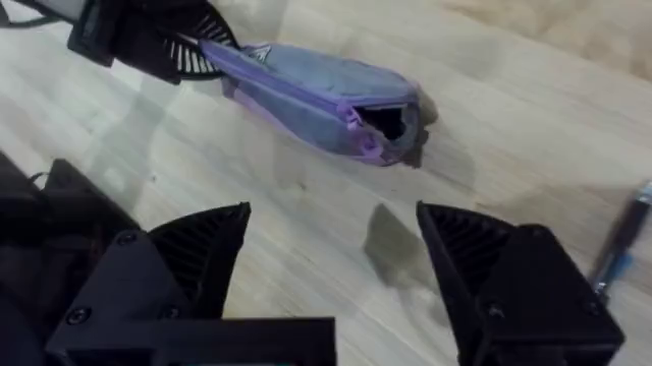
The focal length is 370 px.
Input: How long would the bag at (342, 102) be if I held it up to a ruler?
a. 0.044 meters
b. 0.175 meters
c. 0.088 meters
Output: b. 0.175 meters
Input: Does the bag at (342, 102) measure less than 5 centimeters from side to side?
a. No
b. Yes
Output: a. No
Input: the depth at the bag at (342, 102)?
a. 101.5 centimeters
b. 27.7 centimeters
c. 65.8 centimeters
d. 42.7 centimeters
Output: b. 27.7 centimeters
